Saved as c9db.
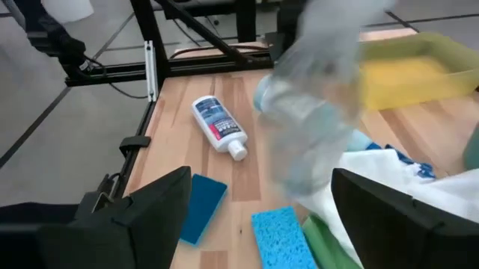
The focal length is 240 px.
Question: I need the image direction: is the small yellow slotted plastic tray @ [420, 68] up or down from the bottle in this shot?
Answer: Up

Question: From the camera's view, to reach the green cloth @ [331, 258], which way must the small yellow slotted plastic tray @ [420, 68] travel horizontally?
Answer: Left

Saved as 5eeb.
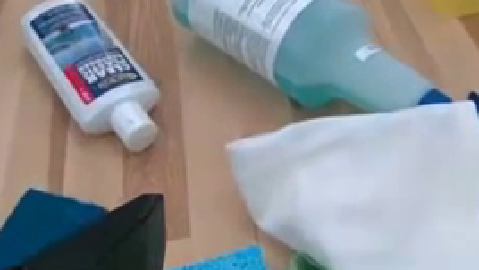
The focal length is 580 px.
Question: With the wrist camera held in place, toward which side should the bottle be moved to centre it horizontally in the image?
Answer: Right

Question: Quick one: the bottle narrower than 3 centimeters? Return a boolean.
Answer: False

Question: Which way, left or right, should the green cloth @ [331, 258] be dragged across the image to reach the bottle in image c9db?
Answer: Left

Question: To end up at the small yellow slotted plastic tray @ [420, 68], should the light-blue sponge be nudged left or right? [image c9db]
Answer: Right

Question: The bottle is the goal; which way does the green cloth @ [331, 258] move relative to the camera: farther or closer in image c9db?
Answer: Farther

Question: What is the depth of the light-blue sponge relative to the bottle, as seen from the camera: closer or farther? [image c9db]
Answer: Closer

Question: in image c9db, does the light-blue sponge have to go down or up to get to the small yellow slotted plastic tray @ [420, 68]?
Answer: Up

